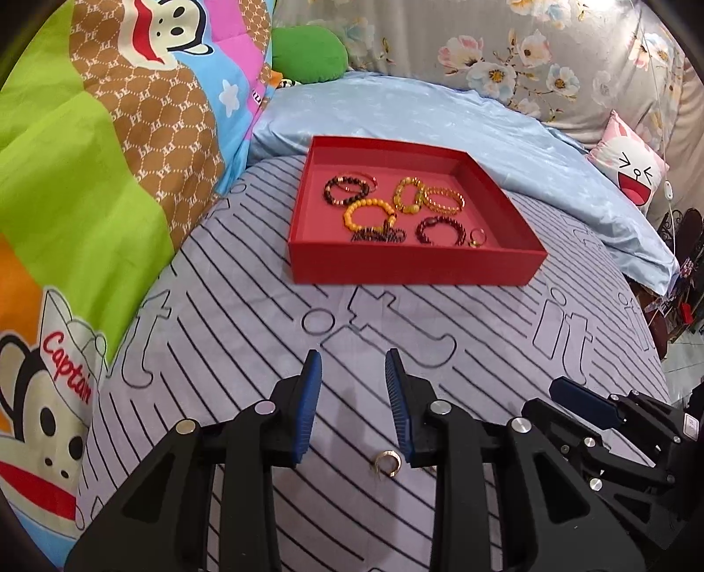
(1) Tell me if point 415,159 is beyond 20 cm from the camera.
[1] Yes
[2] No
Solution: 1
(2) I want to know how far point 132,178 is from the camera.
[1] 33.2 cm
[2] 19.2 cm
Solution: 2
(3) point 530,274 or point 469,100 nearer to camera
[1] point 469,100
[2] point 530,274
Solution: 2
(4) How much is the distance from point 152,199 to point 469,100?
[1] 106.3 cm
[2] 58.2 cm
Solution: 1
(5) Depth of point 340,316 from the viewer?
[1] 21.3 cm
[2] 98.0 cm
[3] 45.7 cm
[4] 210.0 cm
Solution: 1
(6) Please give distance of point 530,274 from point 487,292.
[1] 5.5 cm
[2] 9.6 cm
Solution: 1
